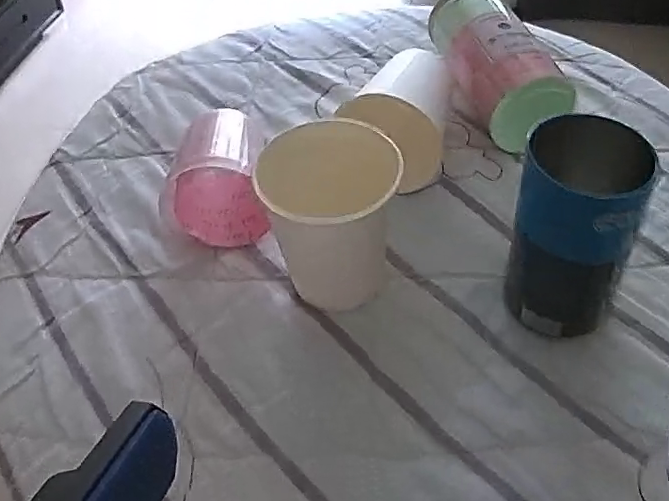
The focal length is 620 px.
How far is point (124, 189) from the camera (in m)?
0.390
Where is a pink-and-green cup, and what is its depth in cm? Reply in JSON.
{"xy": [501, 69], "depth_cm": 40.4}
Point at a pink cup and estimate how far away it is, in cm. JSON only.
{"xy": [214, 179], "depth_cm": 33.6}
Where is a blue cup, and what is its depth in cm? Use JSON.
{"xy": [579, 229], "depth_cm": 27.6}
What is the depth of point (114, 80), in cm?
161.0
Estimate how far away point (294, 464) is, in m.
0.283
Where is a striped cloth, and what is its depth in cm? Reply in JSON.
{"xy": [394, 474], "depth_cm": 28.4}
